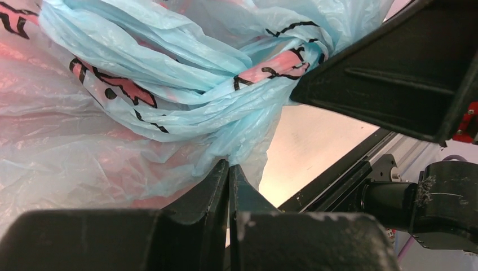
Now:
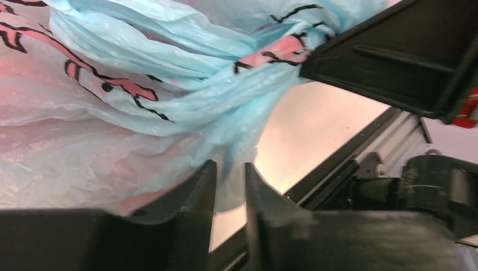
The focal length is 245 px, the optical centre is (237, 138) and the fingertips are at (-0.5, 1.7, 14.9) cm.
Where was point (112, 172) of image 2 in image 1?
[122, 170]
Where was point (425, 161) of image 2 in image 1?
[445, 168]
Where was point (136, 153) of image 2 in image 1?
[142, 154]
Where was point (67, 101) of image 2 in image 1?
[72, 92]
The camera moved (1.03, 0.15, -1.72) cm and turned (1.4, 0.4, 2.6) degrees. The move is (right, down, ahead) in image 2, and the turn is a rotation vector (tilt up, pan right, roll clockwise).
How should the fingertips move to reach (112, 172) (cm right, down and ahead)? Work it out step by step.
Same point in image 1: (122, 170)
Lens distortion: small
With the camera's turn undone = (122, 170) rotated by (-1.4, -0.4, -2.6) degrees = (121, 181)
Shift in x = 121 - 112 = 9 px, too small to triangulate
Depth ≈ 19.8 cm
Right of the camera = (x - centre x) · depth / focal length = (112 - 237) · 19.8 / 245 = -10.1 cm
Down from the camera = (y - centre y) · depth / focal length = (172 - 138) · 19.8 / 245 = 2.7 cm
From the fingertips = (right, down, depth) - fingertips = (-10.1, 2.7, 19.8) - (-0.5, 1.7, 14.9) = (-9.6, 1.0, 4.9) cm
Between the fingers? no
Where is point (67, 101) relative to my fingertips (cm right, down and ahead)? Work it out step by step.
Same point in image 1: (72, 92)
Lens distortion: small
With the camera's turn undone = (72, 92) rotated by (-1.4, -0.4, -2.6) degrees = (68, 106)
Shift in y = 106 - 101 = 5 px, too small to triangulate
Depth ≈ 18.2 cm
Right of the camera ≈ -12.8 cm
Down from the camera ≈ -2.8 cm
From the fingertips = (right, down, depth) - fingertips = (-12.8, -2.8, 18.2) - (-0.5, 1.7, 14.9) = (-12.3, -4.5, 3.3) cm
Between the fingers? no
